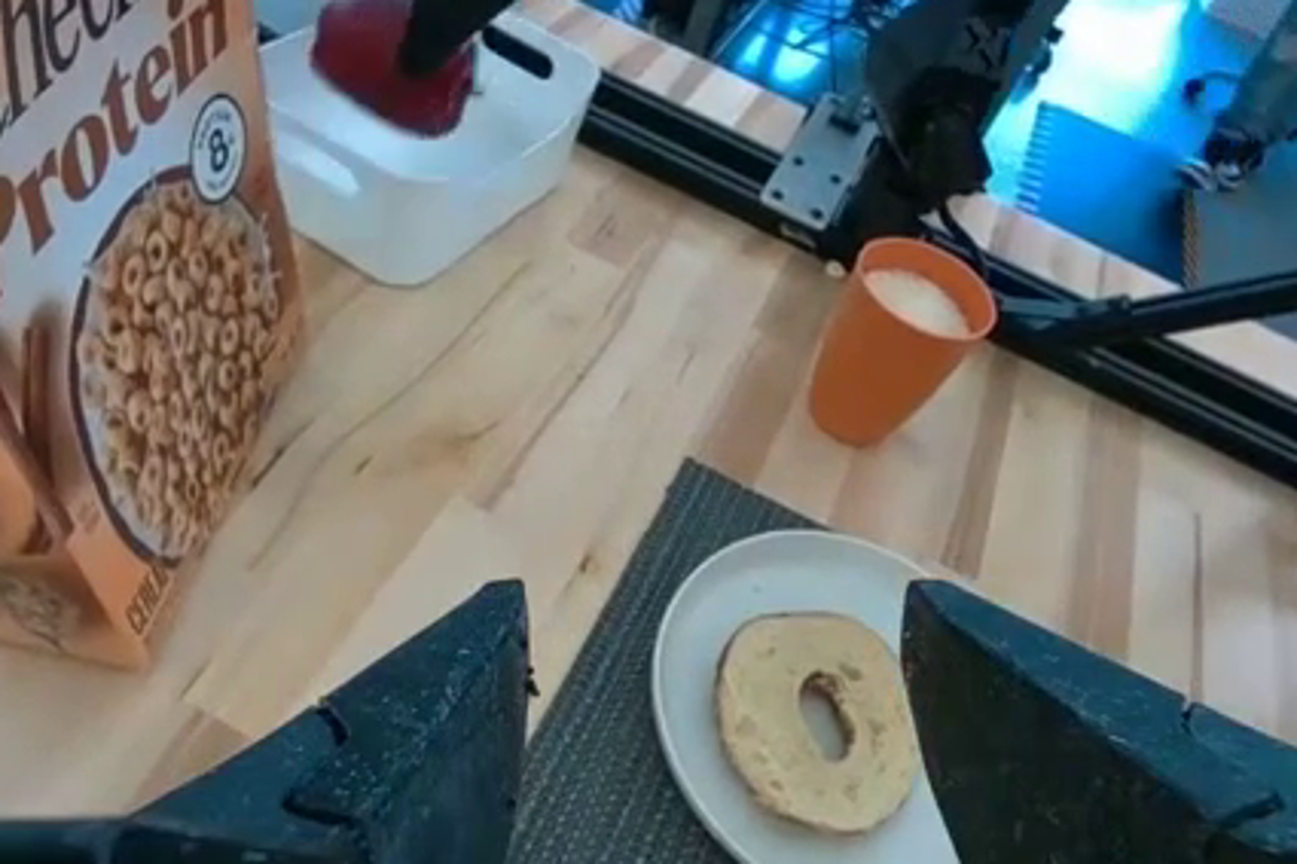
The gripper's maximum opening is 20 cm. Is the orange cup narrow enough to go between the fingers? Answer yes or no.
Yes
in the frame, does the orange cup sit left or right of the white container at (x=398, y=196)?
Right
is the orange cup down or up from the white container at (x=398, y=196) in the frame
Down
